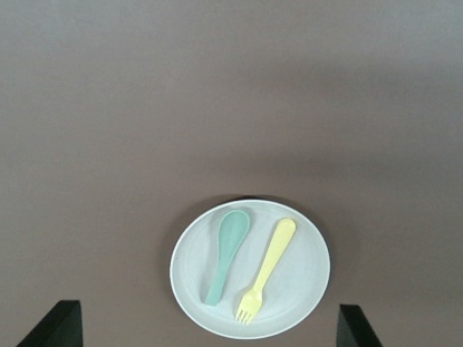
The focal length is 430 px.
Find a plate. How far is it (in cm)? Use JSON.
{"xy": [297, 282], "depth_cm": 56.8}
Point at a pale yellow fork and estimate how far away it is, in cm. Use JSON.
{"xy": [252, 300], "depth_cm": 56.1}
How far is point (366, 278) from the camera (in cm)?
57.9
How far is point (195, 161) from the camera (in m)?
0.514
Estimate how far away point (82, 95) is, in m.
0.480
